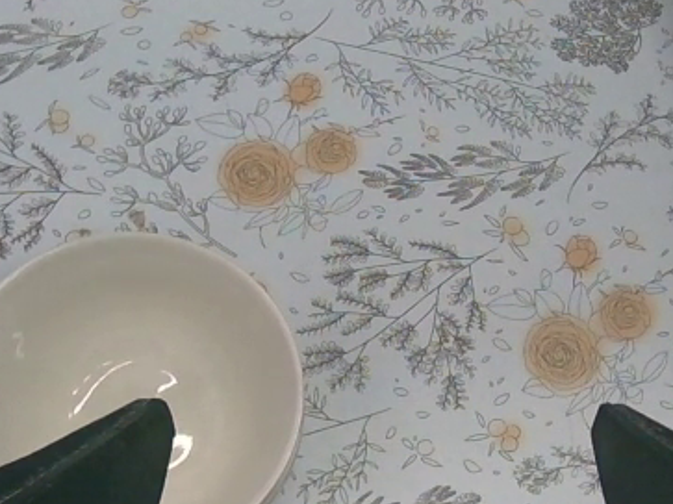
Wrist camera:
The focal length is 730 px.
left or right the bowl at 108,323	left
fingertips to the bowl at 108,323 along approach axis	0.096 m
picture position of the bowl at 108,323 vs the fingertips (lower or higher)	higher
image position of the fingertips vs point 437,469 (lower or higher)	higher
